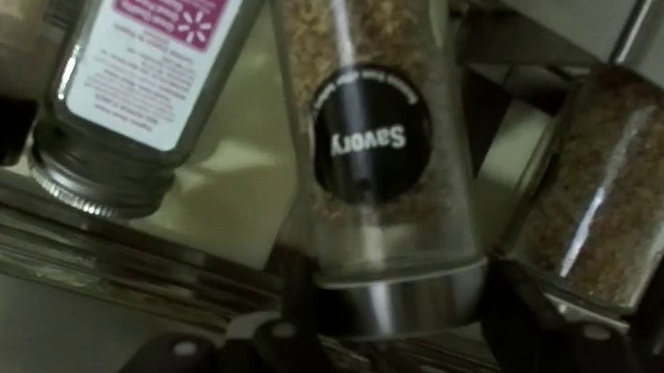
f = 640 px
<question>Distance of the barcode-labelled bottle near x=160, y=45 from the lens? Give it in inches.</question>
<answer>6.4 inches</answer>
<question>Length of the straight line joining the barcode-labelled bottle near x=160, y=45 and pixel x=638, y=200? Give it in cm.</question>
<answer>14.2 centimetres</answer>
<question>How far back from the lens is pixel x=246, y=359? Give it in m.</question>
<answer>0.120 metres</answer>
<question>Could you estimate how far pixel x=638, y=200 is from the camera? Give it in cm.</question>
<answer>19.6 centimetres</answer>
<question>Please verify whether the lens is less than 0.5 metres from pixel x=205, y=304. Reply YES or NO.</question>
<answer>YES</answer>
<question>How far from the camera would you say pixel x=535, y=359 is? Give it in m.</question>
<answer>0.136 metres</answer>
